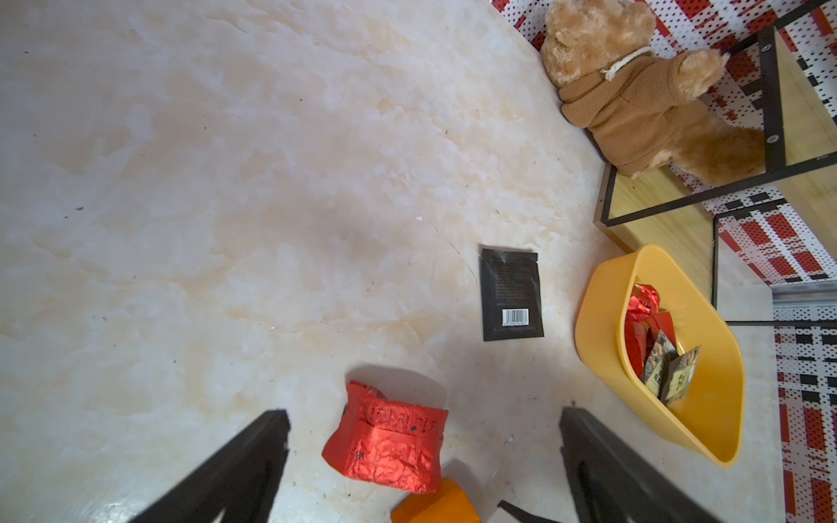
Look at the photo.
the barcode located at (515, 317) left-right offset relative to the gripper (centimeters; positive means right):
10.0
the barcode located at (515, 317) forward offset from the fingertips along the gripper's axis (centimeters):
19.0
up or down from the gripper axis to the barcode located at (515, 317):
down
